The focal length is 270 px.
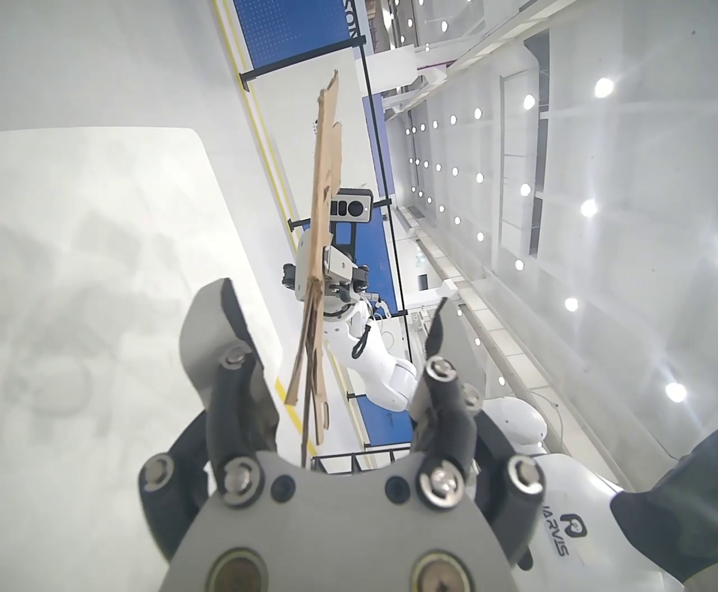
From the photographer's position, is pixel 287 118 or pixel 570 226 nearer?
pixel 287 118

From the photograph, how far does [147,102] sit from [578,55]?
4824mm

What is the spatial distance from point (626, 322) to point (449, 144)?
5242 millimetres

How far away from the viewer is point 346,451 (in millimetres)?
3432

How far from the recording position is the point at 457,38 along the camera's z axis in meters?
4.248

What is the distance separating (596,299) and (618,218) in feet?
3.560

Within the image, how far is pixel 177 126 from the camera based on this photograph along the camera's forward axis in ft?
4.598

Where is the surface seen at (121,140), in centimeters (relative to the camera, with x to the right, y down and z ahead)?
(-29.5, -21.3, 33.6)

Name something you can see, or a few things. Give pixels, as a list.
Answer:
- carton (326, 168)

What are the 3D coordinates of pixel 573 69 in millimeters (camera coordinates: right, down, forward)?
(2989, -2996, 3126)

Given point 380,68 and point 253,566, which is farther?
point 380,68

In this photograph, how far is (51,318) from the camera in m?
0.230

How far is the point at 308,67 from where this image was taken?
2384 millimetres

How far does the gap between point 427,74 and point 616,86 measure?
3.289 meters

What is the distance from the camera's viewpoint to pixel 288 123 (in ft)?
8.646

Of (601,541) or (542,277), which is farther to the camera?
(542,277)

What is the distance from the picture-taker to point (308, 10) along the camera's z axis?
2.156 meters

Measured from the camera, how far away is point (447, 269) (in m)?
6.714
